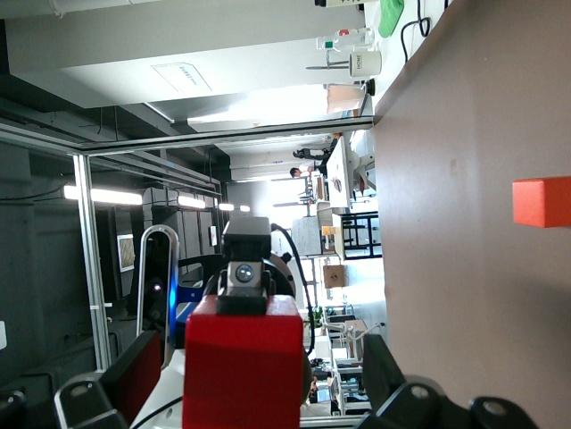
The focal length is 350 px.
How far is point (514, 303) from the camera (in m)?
0.486
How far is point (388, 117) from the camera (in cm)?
109.4
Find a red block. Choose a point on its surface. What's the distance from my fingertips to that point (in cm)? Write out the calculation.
Where the fingertips would meet: pixel (265, 341), depth ≈ 16.4 cm
Red block: pixel (542, 200), depth ≈ 34.5 cm
Forward = object depth - fingertip depth = 34.5 - 16.4 = 18.1 cm
Right of the fingertips ≈ 26.7 cm
Down from the fingertips ≈ -7.5 cm
Total distance = sqrt(forward^2 + right^2 + down^2) = sqrt(18.1^2 + 26.7^2 + (-7.5)^2) = 33.1 cm
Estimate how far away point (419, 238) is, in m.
0.883
